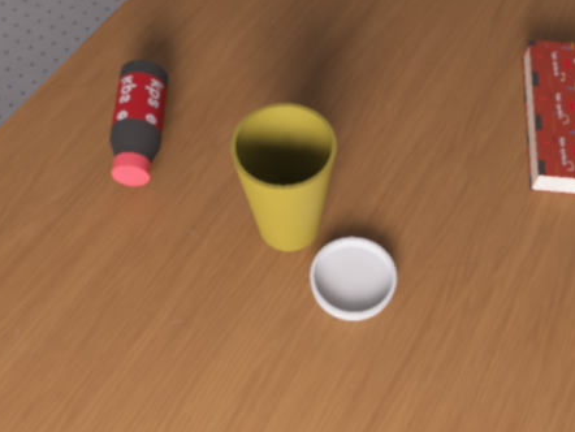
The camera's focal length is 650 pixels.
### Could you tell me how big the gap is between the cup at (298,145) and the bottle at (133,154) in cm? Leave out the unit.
9

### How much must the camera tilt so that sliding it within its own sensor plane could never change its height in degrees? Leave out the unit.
30

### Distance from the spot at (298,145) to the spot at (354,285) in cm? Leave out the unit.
12

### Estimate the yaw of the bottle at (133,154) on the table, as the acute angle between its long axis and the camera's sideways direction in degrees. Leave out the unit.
89

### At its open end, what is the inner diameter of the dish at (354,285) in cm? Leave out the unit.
6

